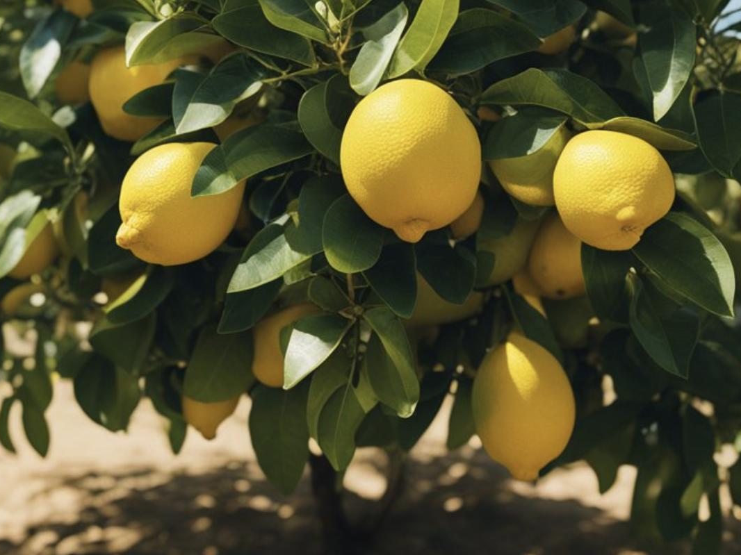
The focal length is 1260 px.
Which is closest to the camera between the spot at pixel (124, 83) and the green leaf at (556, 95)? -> I'd say the green leaf at (556, 95).
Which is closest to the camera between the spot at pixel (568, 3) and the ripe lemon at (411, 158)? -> I'd say the ripe lemon at (411, 158).
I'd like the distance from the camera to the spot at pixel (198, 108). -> It's about 69.6cm away.
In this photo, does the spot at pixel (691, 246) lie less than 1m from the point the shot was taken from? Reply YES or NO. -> YES
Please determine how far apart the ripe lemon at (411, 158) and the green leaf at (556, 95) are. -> I get 9.5cm.
